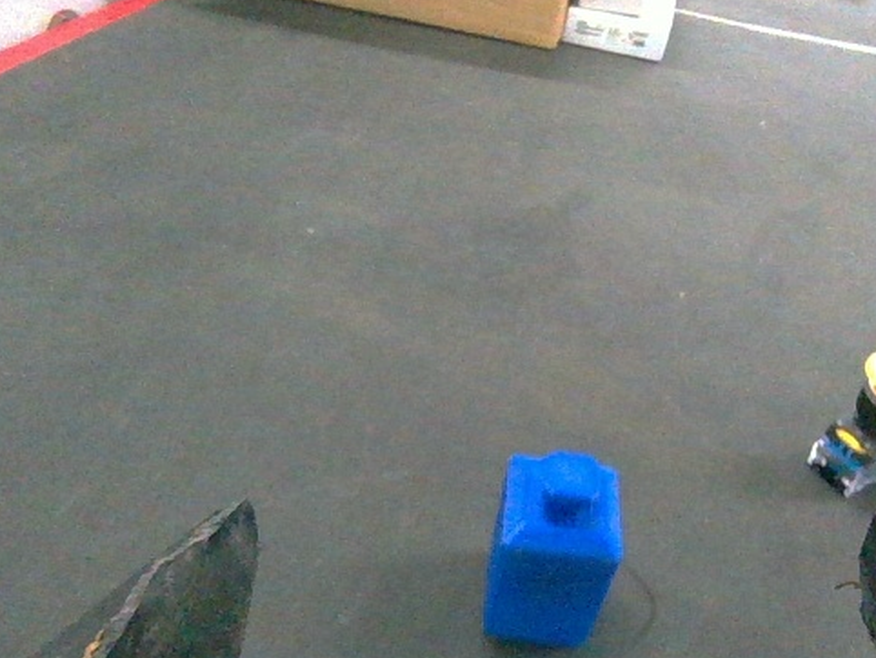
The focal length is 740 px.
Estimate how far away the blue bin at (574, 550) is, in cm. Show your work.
Physical span ≈ 4.8 cm
Edge pixels: (493, 541), (621, 556)
Span in pixels = √((621 − 493)² + (556 − 541)²) = 129 px
Depth = focal length × physical span ÷ span in pixels = 740 × 4.8 ÷ 129 = 27.5 cm
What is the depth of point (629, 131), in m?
0.805
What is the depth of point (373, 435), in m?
0.401
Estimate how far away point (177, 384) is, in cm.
41.4
